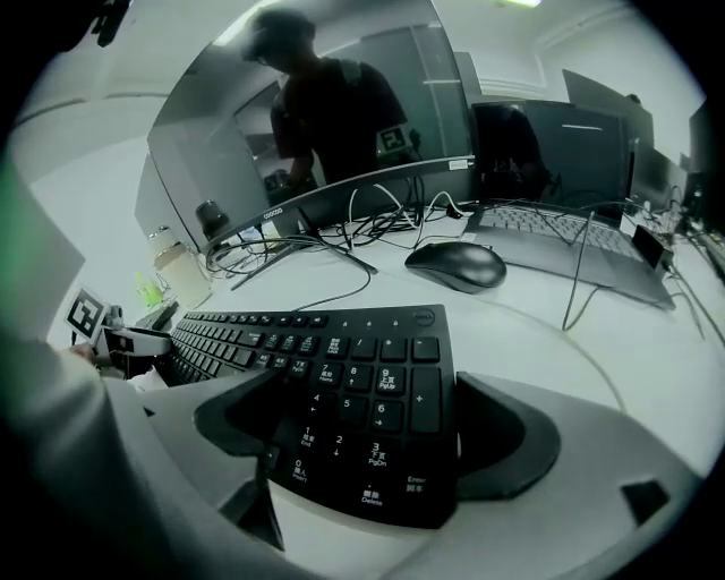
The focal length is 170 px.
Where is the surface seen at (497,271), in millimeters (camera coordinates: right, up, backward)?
(125, 16, -135)

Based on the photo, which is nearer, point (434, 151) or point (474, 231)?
point (434, 151)

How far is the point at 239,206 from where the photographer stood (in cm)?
26.3

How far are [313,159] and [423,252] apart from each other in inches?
7.71

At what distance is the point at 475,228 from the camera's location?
231 mm

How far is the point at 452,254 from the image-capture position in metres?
0.16

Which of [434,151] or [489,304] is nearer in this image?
[489,304]

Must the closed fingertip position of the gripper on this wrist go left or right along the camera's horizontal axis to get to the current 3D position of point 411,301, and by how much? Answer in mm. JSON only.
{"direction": "right", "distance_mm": 56}

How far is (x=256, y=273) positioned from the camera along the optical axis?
0.34 m

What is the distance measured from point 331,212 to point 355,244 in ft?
0.59

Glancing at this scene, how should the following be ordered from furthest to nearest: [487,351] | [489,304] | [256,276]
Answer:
[256,276]
[489,304]
[487,351]

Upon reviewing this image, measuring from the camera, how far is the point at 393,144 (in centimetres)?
17.2

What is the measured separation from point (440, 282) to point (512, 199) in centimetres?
30.0

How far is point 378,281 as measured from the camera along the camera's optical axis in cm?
21.1

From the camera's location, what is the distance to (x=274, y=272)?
0.32m

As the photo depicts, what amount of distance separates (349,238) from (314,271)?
4.37 inches

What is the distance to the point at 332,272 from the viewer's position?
0.26m

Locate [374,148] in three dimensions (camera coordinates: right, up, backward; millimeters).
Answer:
(14, 176, -180)

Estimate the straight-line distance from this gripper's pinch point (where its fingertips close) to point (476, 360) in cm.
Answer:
9.0

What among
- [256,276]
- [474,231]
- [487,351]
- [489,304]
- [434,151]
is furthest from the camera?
[256,276]

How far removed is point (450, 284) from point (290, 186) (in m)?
0.26

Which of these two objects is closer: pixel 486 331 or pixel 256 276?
pixel 486 331

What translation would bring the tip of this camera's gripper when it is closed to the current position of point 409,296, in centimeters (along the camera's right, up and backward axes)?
(5.6, 4.5, -7.1)

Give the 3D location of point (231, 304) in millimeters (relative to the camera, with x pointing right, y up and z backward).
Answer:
(-254, -31, -280)

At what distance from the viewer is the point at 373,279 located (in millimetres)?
217

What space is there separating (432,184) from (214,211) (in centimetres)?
47.8
